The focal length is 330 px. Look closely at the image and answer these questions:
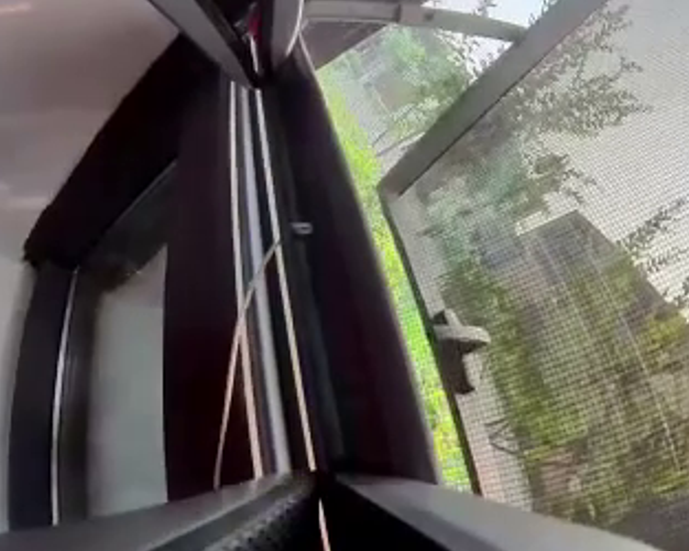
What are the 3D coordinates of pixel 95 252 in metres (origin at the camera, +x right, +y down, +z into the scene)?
(-0.527, -0.059, 0.610)

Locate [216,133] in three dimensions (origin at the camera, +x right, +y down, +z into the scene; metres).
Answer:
(-0.087, -0.101, 0.217)

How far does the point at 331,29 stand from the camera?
389 millimetres

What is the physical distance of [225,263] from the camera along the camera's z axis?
0.155m

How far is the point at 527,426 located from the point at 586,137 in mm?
373

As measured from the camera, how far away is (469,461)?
1.224ft

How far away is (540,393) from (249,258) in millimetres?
387

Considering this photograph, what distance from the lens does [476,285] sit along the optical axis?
46.7cm

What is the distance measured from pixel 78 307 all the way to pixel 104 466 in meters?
0.350

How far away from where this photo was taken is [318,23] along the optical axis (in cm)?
37.6

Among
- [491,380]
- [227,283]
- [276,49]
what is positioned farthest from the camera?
[491,380]

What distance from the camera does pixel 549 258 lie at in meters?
0.400

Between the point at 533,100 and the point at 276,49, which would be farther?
the point at 533,100

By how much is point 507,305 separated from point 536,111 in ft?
0.932

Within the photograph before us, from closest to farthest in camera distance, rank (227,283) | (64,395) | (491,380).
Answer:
(227,283), (491,380), (64,395)

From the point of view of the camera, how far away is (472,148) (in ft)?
1.695

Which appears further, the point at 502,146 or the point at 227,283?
the point at 502,146

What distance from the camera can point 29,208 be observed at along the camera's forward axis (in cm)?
47.3

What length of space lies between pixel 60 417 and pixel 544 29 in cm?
105.6

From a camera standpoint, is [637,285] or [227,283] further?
[637,285]

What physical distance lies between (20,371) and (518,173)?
93.2 centimetres

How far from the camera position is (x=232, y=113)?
0.214 m

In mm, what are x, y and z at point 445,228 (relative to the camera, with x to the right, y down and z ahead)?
(162, -77, 529)
